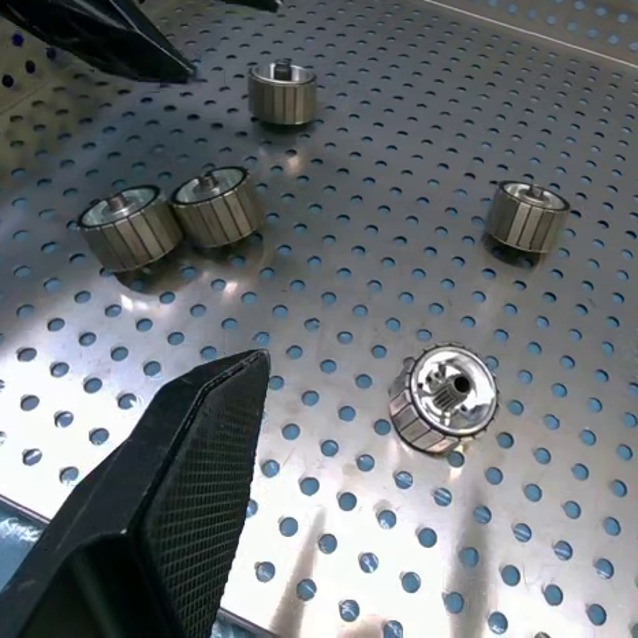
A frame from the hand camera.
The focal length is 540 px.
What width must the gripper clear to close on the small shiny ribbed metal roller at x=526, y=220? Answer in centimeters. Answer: My estimate is 3.3 centimetres.
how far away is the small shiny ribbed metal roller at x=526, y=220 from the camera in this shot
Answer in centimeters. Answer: I'd say 23.5 centimetres.
